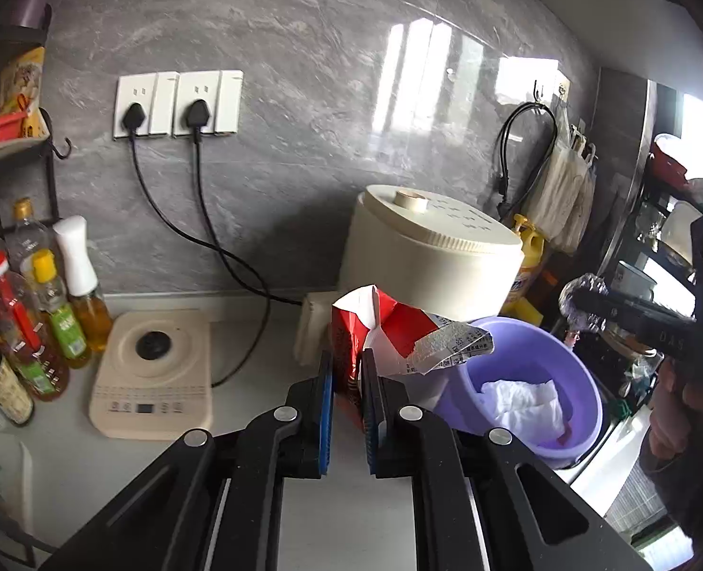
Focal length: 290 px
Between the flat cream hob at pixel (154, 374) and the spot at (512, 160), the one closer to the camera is the flat cream hob at pixel (154, 374).
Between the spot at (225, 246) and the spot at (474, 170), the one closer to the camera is the spot at (225, 246).
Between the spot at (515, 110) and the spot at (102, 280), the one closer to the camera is the spot at (102, 280).
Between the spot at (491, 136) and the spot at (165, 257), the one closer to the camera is the spot at (165, 257).
